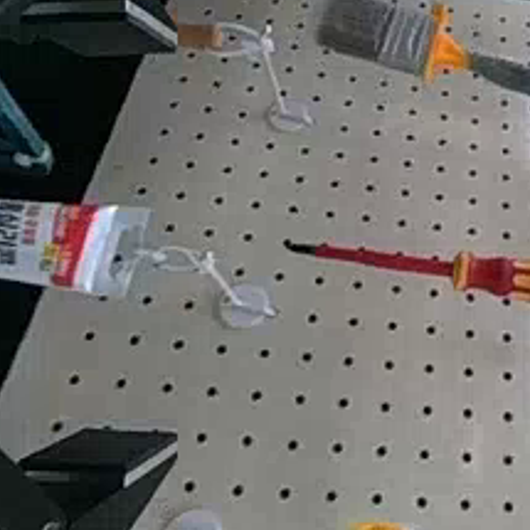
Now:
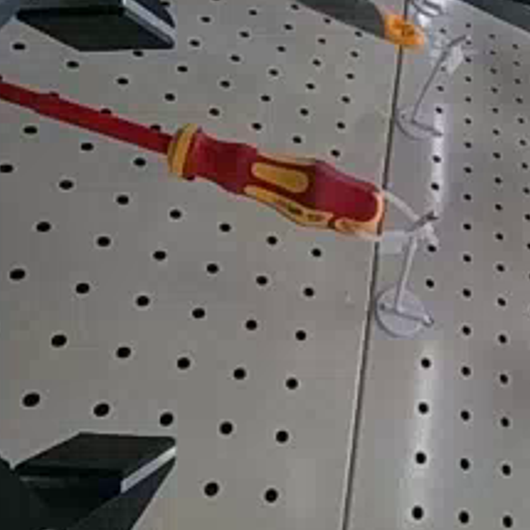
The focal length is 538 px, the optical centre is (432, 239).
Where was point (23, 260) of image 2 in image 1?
[348, 349]
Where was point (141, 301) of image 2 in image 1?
[428, 369]
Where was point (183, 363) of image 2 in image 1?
[467, 413]
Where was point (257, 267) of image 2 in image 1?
[501, 327]
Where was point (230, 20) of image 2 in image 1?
[433, 106]
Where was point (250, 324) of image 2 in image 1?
[506, 376]
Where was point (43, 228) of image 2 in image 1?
[351, 321]
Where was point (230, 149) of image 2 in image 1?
[494, 264]
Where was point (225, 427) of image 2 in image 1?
[507, 460]
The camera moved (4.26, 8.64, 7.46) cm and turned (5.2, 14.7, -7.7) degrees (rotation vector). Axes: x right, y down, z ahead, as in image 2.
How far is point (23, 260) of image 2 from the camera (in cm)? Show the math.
In image 1: (348, 349)
Lens distortion: too large to triangulate
Estimated depth ≈ 27.2 cm
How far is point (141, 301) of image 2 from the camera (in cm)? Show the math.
In image 1: (428, 369)
Lens distortion: small
Without the rotation = (428, 369) rotated by (-5.2, -14.7, 7.7) degrees = (262, 417)
Disparity in x = 262 - 141 = 121 px
Pixels from centre = 262 - 432 = -170 px
Depth = (focal length * move right - pixels from centre * move ahead) / disparity = (538 * 4.26 - (-170) * 7.46) / 121 = (2291.88 - (-1268.2)) / 121 = 3560.08 / 121 = 29.4 cm
